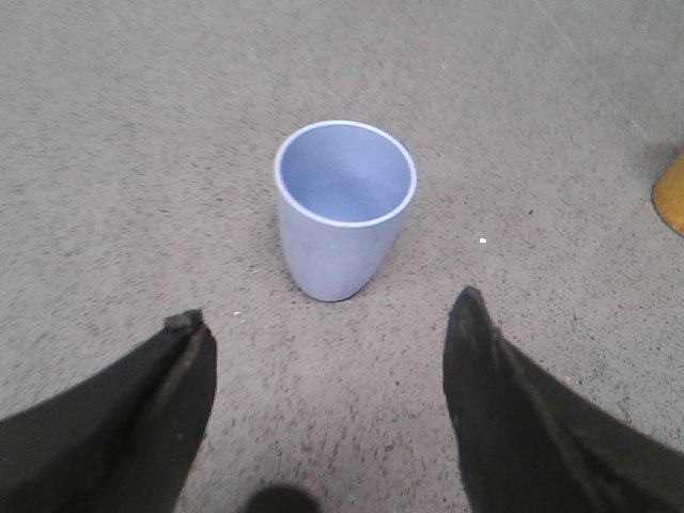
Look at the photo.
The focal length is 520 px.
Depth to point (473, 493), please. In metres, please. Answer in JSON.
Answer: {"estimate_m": 0.097}
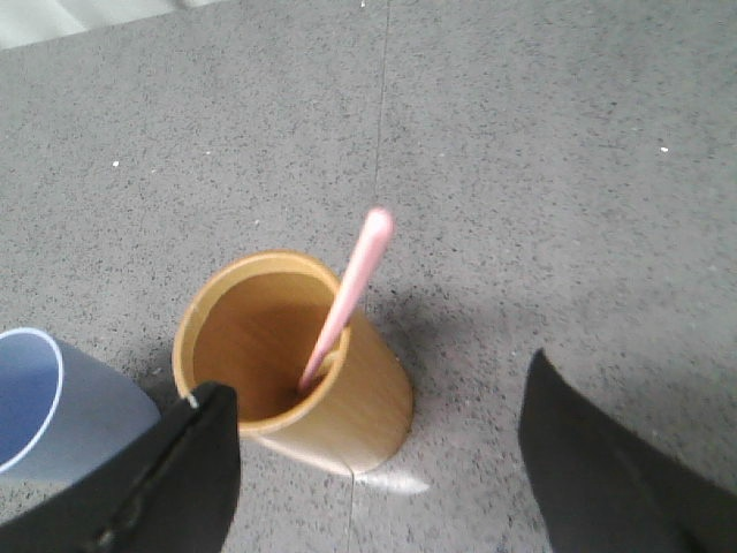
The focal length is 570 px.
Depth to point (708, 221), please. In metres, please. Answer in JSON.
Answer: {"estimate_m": 0.343}
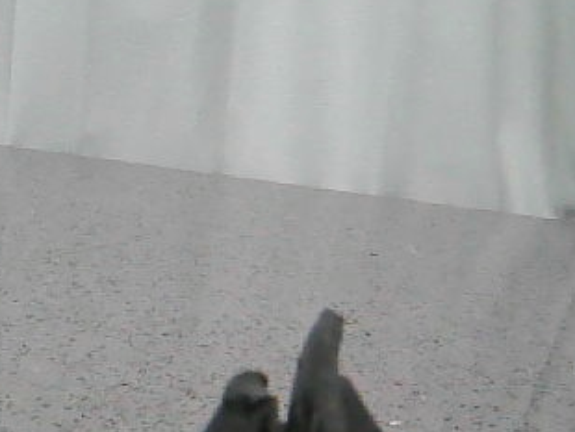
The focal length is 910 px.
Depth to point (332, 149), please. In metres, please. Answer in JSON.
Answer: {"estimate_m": 0.797}
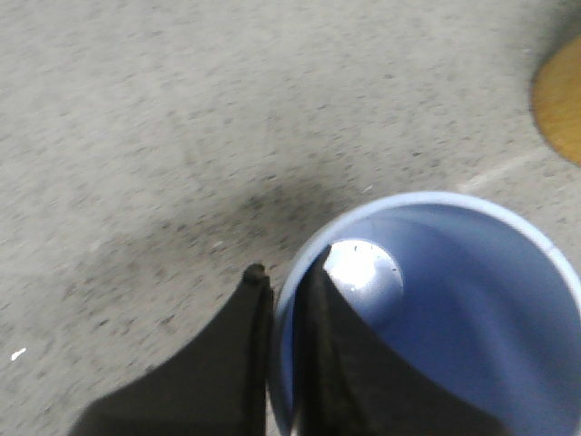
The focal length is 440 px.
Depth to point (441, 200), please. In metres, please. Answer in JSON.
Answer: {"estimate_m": 0.119}
